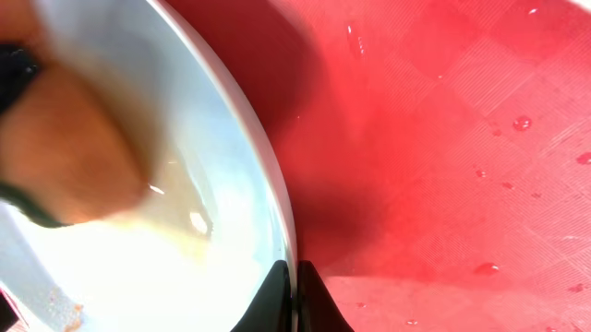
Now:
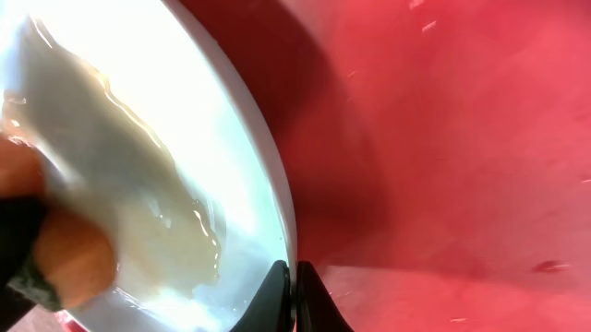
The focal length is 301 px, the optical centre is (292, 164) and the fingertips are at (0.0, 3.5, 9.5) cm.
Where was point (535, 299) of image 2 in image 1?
[477, 300]
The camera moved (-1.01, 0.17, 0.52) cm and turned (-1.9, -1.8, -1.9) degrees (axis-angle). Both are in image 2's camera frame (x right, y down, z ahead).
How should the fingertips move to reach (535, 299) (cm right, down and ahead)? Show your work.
Match in image 1: (477, 300)
Lens distortion: small
Without the rotation = (477, 300) rotated by (1.9, 1.8, 1.9) degrees = (483, 297)
Disparity in x = 483 - 535 = -52 px
Pixels from centre = 483 - 292 = 191 px
Depth = (focal length * move right - pixels from centre * move ahead) / disparity = (301 * (-1.01) - 191 * 0.52) / (-52) = (-304.01 - 99.32) / (-52) = -403.33 / (-52) = 7.8 cm
Right of the camera = (x - centre x) * depth / focal length = (535 - 292) * 7.8 / 301 = 6.3 cm
Down from the camera = (y - centre y) * depth / focal length = (299 - 164) * 7.8 / 301 = 3.5 cm
Offset = (right, down, depth) - fingertips = (6.3, 3.5, 7.8) - (0.0, 3.5, 9.5) = (6.3, 0.0, -1.7) cm
Between the fingers? no
